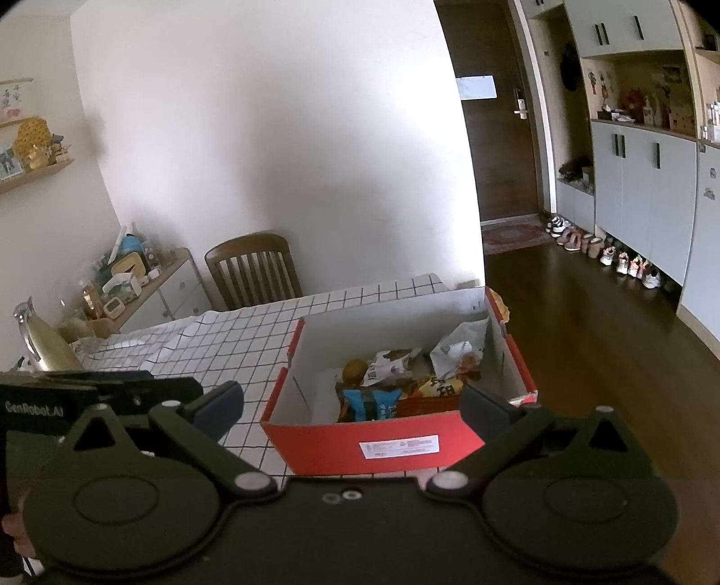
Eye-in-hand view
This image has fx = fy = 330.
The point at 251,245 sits 137.7cm from the camera.
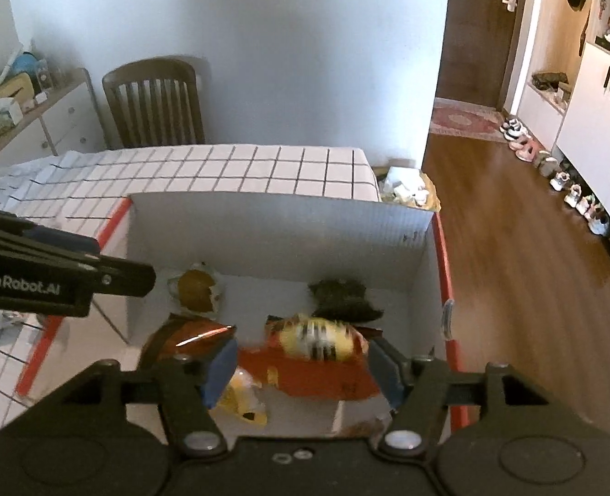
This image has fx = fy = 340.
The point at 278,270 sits 34.6cm from the camera.
